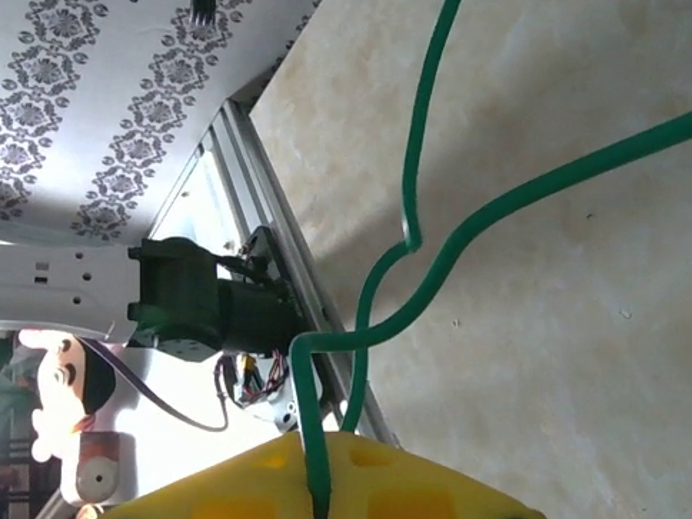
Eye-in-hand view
Question: Which has more distance from the camera: the point at (x=209, y=90) or the point at (x=458, y=279)?
Answer: The point at (x=209, y=90) is the farther one.

Question: Please report the distance between the lens and the point at (x=303, y=481).
Answer: Around 0.074 metres.

Question: The point at (x=582, y=312) and the point at (x=62, y=47): which of them is farther from the lens?
Answer: The point at (x=62, y=47) is deeper.

Question: does the point at (x=492, y=117) sit further than 0.2 metres away from the lens
Answer: yep

Question: Estimate the camera's range to the point at (x=596, y=268).
Answer: The camera is 0.314 metres from the point at (x=596, y=268).

